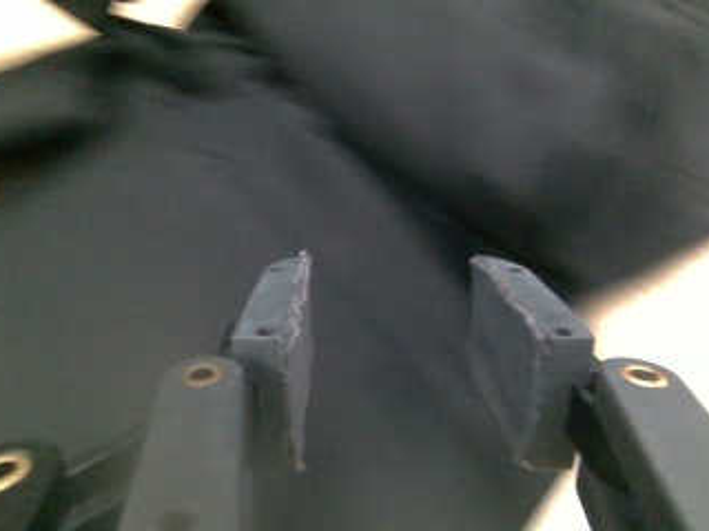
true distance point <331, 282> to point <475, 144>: 7.8 cm
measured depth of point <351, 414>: 15.6 cm
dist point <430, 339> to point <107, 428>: 10.8 cm
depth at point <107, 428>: 14.8 cm
